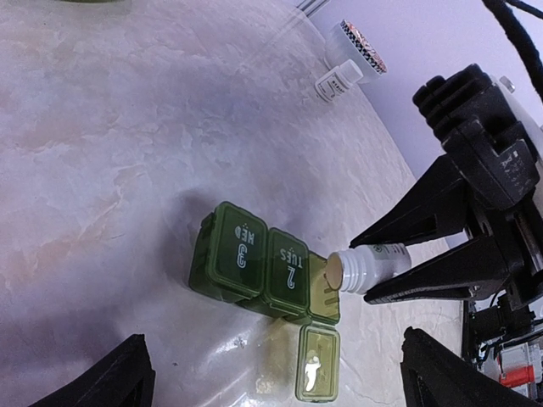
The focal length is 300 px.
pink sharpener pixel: no pink sharpener visible
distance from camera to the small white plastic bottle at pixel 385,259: 155 millimetres
